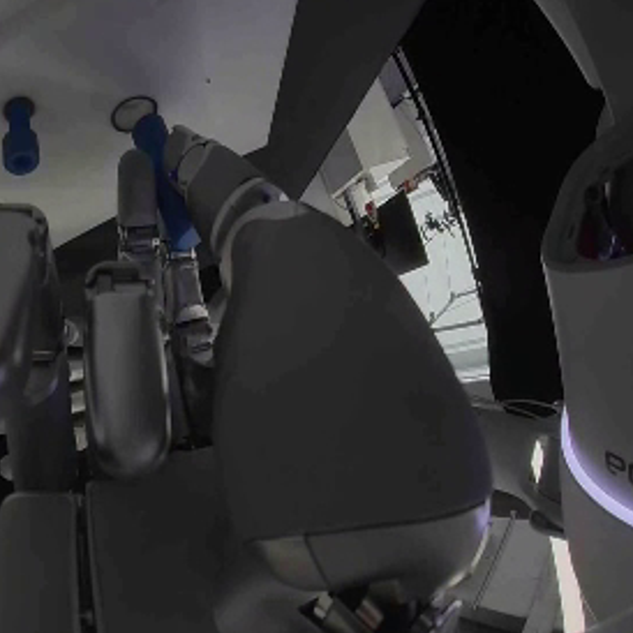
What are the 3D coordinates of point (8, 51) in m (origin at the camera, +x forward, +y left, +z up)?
(0.046, 0.089, 0.061)

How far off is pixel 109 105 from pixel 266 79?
0.09 metres

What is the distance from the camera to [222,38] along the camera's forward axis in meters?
0.11

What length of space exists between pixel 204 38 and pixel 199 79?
2.2 cm

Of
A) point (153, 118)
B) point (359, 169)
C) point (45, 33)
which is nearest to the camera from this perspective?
point (45, 33)

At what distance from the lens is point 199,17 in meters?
0.09

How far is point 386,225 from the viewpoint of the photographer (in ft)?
5.49

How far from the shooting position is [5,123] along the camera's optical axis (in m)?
0.07

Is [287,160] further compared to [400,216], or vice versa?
[400,216]

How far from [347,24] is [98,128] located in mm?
139

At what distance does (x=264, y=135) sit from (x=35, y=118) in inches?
6.45

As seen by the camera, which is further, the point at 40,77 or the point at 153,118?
the point at 153,118

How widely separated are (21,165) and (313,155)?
0.28 metres

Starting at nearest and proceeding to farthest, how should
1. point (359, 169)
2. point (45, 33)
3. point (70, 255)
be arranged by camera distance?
point (45, 33) → point (70, 255) → point (359, 169)

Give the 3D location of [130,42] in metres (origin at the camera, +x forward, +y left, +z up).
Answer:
(0.077, 0.062, 0.077)

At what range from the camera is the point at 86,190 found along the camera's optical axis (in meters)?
0.14

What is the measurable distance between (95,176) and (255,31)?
0.11 metres

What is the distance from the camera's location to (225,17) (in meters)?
0.10

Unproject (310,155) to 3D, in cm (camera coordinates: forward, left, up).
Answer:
(31.1, 0.3, 13.5)

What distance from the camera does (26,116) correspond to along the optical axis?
0.07 meters

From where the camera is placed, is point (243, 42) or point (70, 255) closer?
point (243, 42)

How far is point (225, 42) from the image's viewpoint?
109 mm

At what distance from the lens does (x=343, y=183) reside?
1570 millimetres
